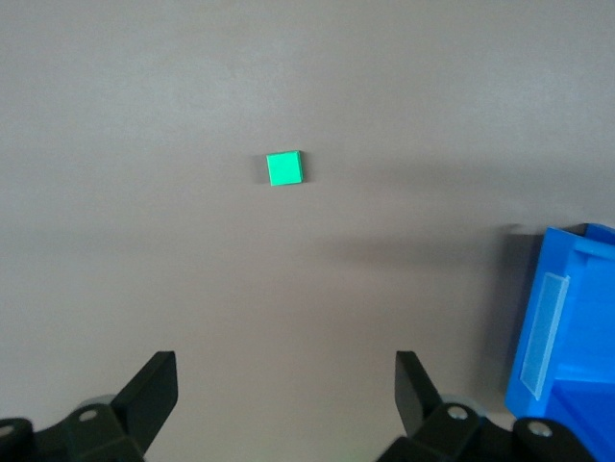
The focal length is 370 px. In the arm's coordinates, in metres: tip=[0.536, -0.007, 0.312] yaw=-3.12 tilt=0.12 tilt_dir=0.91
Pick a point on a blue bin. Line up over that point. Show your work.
Blue bin: at (569, 288)
Spot straight below the gripper: (321, 239)
Offset right in the image ≈ 0.270 m
Offset up in the image ≈ -0.043 m
Image right, in the arm's axes = (cos(yaw), sin(yaw)) = (cos(-3.12), sin(-3.12)) = (-1.000, -0.022)
Image up, in the arm's axes = (-sin(yaw), cos(yaw)) = (0.022, -1.000)
Move = offset right · image right + offset up · image up = 0.270 · (-1.000, -0.022) + (-0.043) · (0.022, -1.000) = (-0.271, 0.037) m
Target = tip + move = (0.536, -0.007) + (-0.271, 0.037) = (0.265, 0.030) m
Distance to move = √((-0.271)² + 0.037²) = 0.274 m
Lined up before the move (within 0.02 m)? 0.274 ≥ 0.02, so no
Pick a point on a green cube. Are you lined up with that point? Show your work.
Green cube: at (284, 164)
Spot straight below the gripper: (321, 239)
Offset right in the image ≈ -0.037 m
Offset up in the image ≈ 0.094 m
Image right, in the arm's axes = (cos(yaw), sin(yaw)) = (cos(-3.12), sin(-3.12)) = (-1.000, -0.022)
Image up, in the arm's axes = (-sin(yaw), cos(yaw)) = (0.022, -1.000)
Move = offset right · image right + offset up · image up = -0.037 · (-1.000, -0.022) + 0.094 · (0.022, -1.000) = (0.039, -0.093) m
Target = tip + move = (0.536, -0.007) + (0.039, -0.093) = (0.575, -0.100) m
Distance to move = √(0.039² + (-0.093)²) = 0.101 m
Lined up (within 0.02 m)? 0.101 ≥ 0.02, so no
